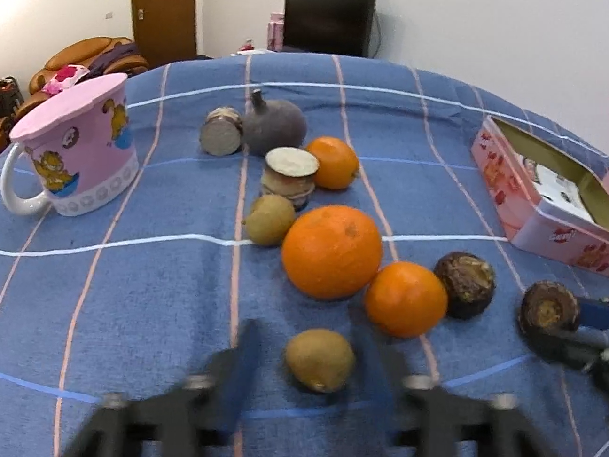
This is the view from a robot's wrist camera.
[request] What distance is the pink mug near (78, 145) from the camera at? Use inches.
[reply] Approx. 5.1 inches
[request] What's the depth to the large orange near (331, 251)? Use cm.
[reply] Approx. 11.5 centimetres
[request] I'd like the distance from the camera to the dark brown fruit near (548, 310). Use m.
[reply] Approx. 0.119 metres
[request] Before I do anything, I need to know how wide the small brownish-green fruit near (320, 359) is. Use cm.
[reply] Approx. 2.7 centimetres
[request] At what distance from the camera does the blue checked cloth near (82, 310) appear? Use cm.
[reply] Approx. 11.5 centimetres
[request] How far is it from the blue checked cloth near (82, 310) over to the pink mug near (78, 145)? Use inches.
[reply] Approx. 4.1 inches
